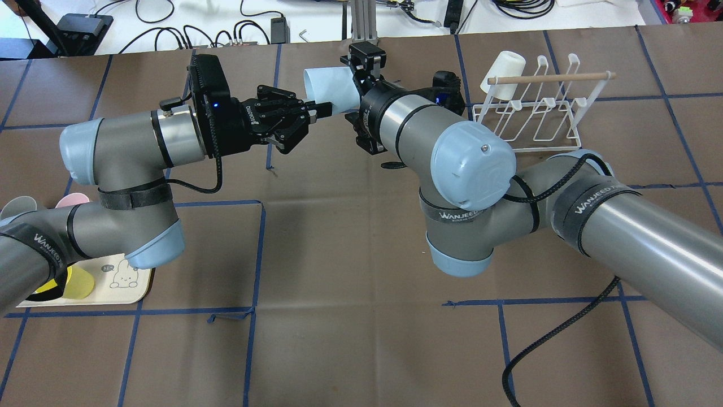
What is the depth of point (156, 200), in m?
0.50
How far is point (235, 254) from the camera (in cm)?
84.9
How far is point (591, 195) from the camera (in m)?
0.39
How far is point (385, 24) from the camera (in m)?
1.22
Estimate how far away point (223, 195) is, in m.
0.91
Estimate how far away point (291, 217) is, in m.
0.87
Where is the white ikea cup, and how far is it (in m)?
(508, 64), 0.819 m
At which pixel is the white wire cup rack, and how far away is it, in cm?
(547, 113), 94.7 cm
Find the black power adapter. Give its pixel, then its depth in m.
(279, 30), 1.207 m
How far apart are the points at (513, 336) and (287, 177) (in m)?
0.58
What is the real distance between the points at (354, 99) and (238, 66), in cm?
61.8
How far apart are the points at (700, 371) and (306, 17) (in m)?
1.29
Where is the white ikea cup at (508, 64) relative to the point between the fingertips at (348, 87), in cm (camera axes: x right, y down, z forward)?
32.3, -11.0, 20.7
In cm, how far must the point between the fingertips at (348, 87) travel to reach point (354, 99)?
2.8
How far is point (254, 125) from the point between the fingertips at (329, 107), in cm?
11.6
